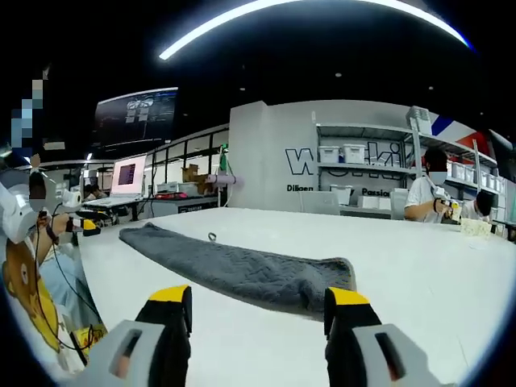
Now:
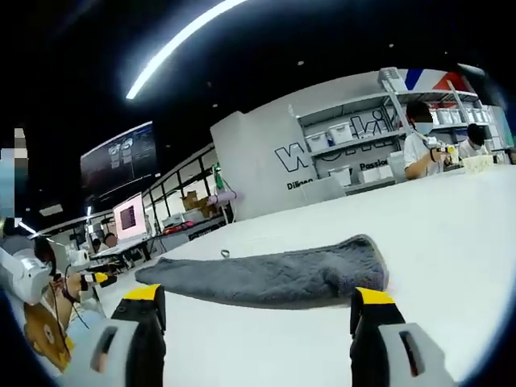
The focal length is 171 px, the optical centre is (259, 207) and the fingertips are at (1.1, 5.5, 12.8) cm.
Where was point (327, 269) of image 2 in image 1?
[304, 281]
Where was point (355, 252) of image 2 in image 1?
[333, 273]
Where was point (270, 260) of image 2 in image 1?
[253, 256]
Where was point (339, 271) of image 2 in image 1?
[314, 285]
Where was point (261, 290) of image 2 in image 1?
[238, 282]
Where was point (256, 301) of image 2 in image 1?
[232, 291]
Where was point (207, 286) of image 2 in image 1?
[189, 264]
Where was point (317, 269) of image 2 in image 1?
[294, 278]
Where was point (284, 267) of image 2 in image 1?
[265, 266]
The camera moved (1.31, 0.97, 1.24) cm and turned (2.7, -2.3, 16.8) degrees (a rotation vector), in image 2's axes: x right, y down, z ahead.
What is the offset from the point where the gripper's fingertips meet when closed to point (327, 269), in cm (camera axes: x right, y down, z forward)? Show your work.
Match in image 1: (304, 281)
Lens distortion: small
Corrected for the turn = (304, 281) rotated by (-2.7, 2.3, -16.8) degrees = (334, 274)
Parallax in x = 334 − 327 = 7 px, too small to triangulate
Depth by eye ≈ 19.8 cm
Right of the camera ≈ 8.9 cm
Down from the camera ≈ 8.1 cm
Offset = (right, down, depth) − fingertips = (8.9, 8.1, 19.8) − (1.1, 5.5, 12.8) = (7.8, 2.6, 7.0) cm
Is that point where the fingertips would close? no
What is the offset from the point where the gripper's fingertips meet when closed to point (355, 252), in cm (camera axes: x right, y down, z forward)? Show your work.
Match in image 1: (333, 273)
Lens distortion: too large to triangulate
Depth by eye ≈ 24.3 cm
Right of the camera ≈ 16.1 cm
Down from the camera ≈ 7.6 cm
Offset = (right, down, depth) − fingertips = (16.1, 7.6, 24.3) − (1.1, 5.5, 12.8) = (15.0, 2.1, 11.5) cm
Is that point where the fingertips would close? no
